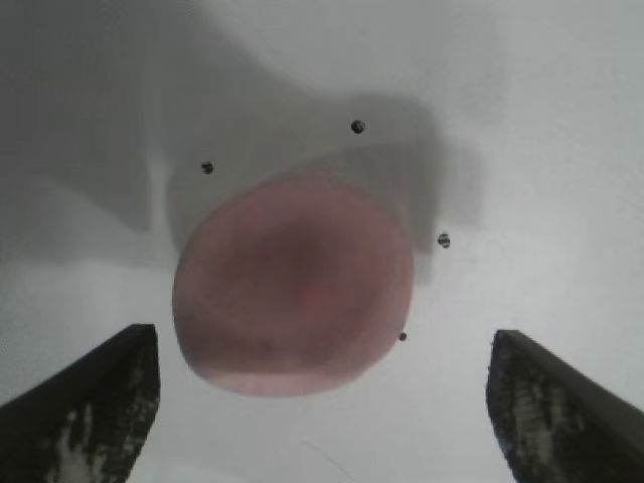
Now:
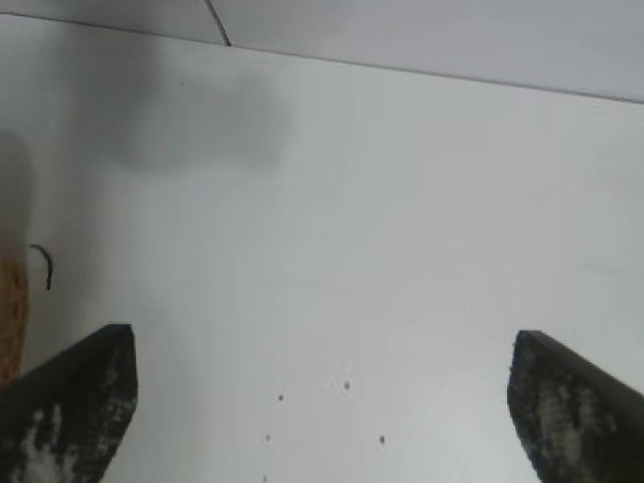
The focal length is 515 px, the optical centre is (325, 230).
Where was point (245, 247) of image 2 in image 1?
out of view
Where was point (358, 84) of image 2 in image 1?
out of view
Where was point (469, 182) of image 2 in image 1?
out of view
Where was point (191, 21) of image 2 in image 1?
out of view
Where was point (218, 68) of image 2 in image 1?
out of view
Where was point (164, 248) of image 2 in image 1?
out of view
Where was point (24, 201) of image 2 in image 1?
out of view
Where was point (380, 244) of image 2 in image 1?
out of view
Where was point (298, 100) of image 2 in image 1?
out of view
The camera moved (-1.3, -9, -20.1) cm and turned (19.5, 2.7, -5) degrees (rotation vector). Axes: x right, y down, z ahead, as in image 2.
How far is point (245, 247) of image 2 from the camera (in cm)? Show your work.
In image 1: out of view, so can't triangulate
Depth by eye ~ 36.7 cm
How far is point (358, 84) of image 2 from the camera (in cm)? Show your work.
In image 1: out of view, so can't triangulate
Depth by eye ~ 37.8 cm
